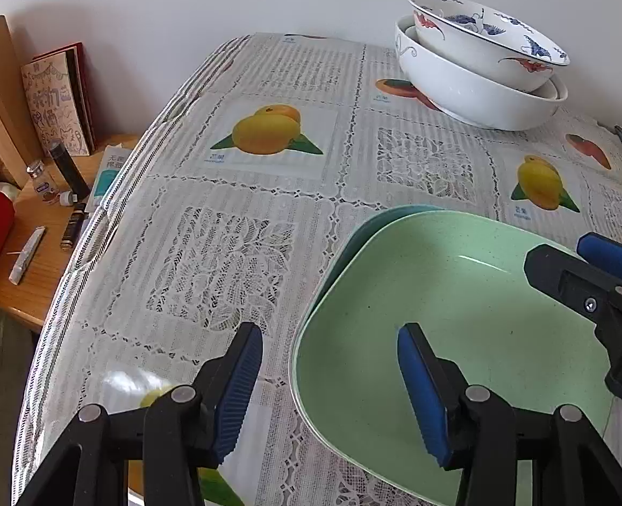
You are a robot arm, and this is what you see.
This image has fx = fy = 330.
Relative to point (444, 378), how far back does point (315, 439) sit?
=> 6.3 cm.
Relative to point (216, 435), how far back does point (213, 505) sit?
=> 5.3 cm.
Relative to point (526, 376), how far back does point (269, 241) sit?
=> 5.9 cm.
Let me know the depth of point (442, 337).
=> 16.0 cm.
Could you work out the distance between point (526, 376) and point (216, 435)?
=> 16.1 cm.
